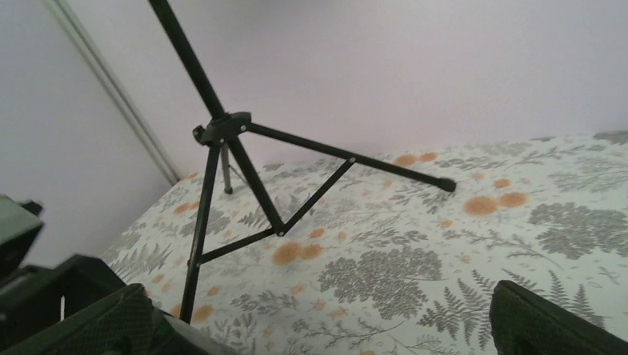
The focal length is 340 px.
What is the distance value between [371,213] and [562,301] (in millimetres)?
261

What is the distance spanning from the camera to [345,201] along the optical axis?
22.47 inches

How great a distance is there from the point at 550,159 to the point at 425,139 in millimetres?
192

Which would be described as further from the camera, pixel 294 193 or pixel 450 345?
pixel 294 193

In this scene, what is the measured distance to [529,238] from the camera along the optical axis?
0.385 meters

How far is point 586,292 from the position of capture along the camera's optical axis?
314 mm

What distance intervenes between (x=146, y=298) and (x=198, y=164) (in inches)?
33.39

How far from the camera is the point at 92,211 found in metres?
0.768

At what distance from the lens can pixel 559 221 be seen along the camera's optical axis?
1.279 feet

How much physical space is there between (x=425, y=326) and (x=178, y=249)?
46.5 centimetres

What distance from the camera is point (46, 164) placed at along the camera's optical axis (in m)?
0.699

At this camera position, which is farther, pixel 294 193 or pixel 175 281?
pixel 294 193

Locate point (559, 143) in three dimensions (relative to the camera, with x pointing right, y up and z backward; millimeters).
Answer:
(363, 50, -501)

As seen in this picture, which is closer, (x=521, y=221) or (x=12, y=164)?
(x=521, y=221)

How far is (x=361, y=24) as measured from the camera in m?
0.530

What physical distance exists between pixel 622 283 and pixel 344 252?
292mm

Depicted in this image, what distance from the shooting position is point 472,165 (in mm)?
529

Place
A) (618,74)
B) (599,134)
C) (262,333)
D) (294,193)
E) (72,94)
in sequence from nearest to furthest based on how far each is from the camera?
(262,333) < (618,74) < (599,134) < (294,193) < (72,94)

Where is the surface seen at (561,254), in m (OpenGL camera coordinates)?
(0.260, -0.081, -0.354)

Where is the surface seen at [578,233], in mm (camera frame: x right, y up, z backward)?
(288, -61, -368)

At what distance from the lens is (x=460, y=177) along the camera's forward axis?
1.699ft

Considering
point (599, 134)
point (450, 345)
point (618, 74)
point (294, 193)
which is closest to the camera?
point (450, 345)

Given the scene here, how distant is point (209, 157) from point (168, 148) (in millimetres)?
558
